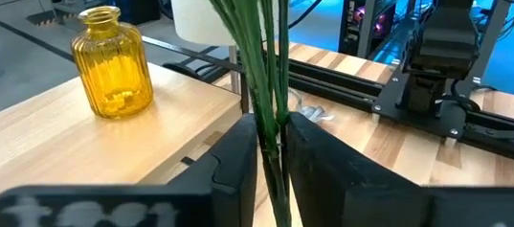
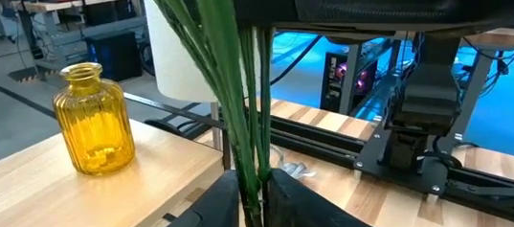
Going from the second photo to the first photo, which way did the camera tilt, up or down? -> down
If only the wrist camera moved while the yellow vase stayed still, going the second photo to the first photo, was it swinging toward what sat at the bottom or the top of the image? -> the bottom
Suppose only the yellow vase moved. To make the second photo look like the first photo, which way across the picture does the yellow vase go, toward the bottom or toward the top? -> toward the top
